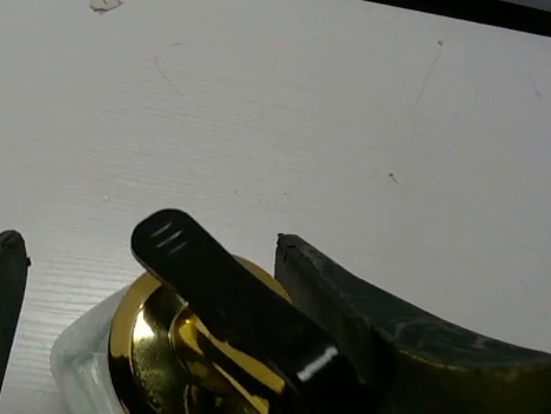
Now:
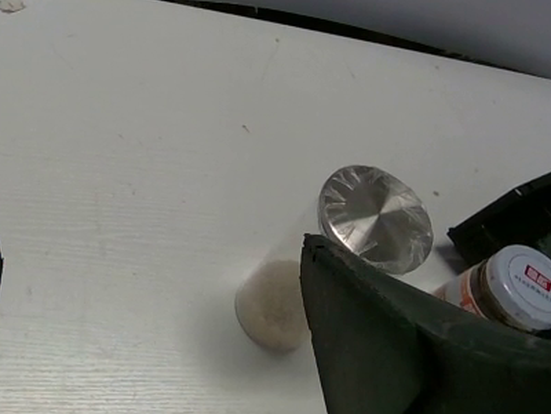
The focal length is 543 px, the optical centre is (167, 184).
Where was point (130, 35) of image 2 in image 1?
[251, 40]
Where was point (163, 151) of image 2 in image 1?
[287, 212]
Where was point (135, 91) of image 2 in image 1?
[256, 125]
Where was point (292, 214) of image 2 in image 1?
[447, 305]
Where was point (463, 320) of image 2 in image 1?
on the gripper
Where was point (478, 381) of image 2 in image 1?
on the gripper
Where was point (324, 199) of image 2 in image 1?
out of view
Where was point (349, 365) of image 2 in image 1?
on the gripper
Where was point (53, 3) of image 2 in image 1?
out of view
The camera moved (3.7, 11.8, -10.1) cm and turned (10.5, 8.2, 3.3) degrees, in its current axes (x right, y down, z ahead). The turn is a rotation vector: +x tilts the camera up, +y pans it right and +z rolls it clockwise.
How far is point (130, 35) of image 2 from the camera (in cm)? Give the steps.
Match in image 1: (251, 40)
Lens distortion: small
With the camera's turn undone = (251, 40) rotated by (-10.5, -8.2, -3.3) degrees = (166, 142)
Shift in y = 142 - 35 = 107 px
Pixels from centre = 142 - 184 = -42 px
Depth = (focal length × move down - pixels from centre × move ahead) / shift = (543 × 11.8 - (-42) × (-10.1)) / 107 = (6407.4 - 424.2) / 107 = 5983.2 / 107 = 55.9 cm
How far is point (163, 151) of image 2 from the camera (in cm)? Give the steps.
Match in image 1: (287, 212)
Lens distortion: small
With the camera's turn undone = (287, 212) rotated by (-10.5, -8.2, -3.3) degrees = (214, 307)
Shift in y = 307 - 151 = 156 px
Pixels from centre = 307 - 184 = 123 px
Depth = (focal length × move down - pixels from centre × move ahead) / shift = (543 × 11.8 - 123 × (-10.1)) / 156 = (6407.4 - (-1242.3)) / 156 = 7649.7 / 156 = 49.0 cm
